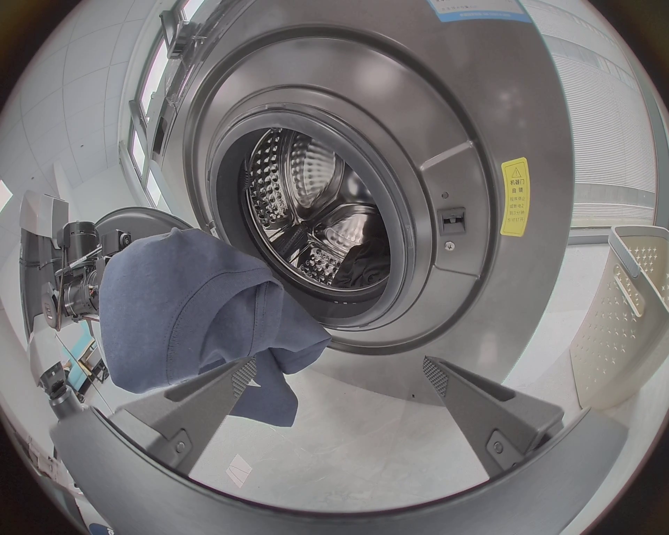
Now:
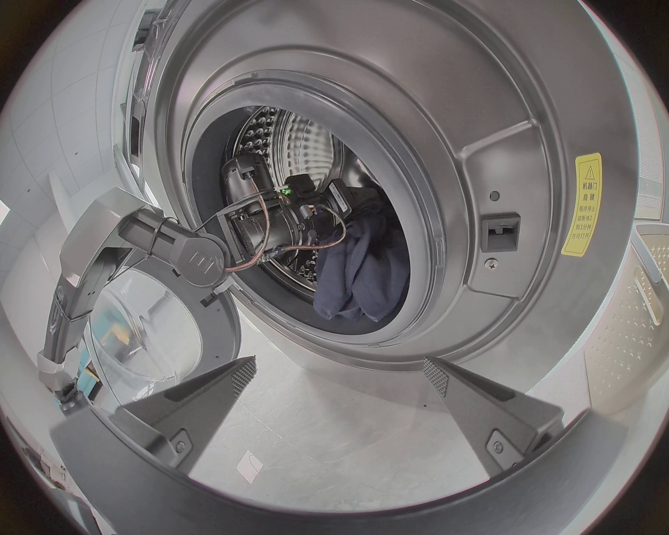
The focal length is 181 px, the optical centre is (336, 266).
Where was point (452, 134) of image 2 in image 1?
[414, 153]
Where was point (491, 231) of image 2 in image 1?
[446, 220]
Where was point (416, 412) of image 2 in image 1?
[406, 405]
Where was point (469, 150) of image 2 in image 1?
[426, 165]
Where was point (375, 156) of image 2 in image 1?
[363, 169]
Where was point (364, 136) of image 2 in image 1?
[356, 155]
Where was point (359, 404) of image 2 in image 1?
[351, 398]
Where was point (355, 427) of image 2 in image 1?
[347, 419]
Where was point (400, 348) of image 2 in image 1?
[387, 329]
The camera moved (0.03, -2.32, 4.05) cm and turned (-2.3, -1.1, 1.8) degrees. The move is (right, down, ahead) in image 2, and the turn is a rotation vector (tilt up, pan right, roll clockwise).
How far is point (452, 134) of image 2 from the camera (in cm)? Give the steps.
Same point in image 1: (414, 153)
Lens distortion: too large to triangulate
Estimated depth ≈ 6.2 cm
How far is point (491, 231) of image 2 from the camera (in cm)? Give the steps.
Same point in image 1: (446, 220)
Lens distortion: too large to triangulate
Estimated depth ≈ 8.1 cm
